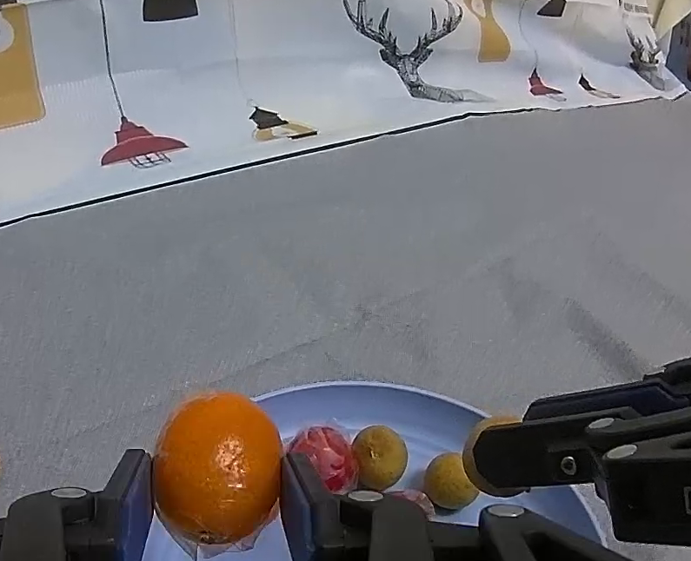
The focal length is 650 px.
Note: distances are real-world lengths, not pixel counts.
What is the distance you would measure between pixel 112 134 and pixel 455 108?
395 millimetres

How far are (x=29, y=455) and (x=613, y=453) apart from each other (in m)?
0.25

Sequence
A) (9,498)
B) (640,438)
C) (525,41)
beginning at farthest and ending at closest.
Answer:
(525,41)
(9,498)
(640,438)

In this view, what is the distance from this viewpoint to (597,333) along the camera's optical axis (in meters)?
0.42

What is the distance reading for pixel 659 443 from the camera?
122mm

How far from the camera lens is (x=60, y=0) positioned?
493mm

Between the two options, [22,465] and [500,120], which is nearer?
[22,465]

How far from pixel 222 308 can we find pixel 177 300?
28mm

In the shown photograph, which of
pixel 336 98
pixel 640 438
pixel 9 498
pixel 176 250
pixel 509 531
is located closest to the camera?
pixel 509 531

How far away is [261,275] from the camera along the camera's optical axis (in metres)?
0.41

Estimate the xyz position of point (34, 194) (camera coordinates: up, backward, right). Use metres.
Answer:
(0.069, -0.458, -0.239)

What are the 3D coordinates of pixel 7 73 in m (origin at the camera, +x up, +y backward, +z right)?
(0.184, -0.482, -0.282)

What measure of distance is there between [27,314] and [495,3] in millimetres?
738

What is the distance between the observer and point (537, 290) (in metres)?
0.45

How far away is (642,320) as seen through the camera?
0.44 metres

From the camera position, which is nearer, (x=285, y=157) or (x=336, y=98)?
(x=285, y=157)

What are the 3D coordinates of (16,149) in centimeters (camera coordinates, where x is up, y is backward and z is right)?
(11.3, -48.3, -27.0)

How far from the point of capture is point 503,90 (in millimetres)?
836

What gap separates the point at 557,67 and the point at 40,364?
87.6 centimetres

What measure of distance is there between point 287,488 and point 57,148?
45.9cm

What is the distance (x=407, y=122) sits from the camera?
67.5cm

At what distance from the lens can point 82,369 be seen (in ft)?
1.05
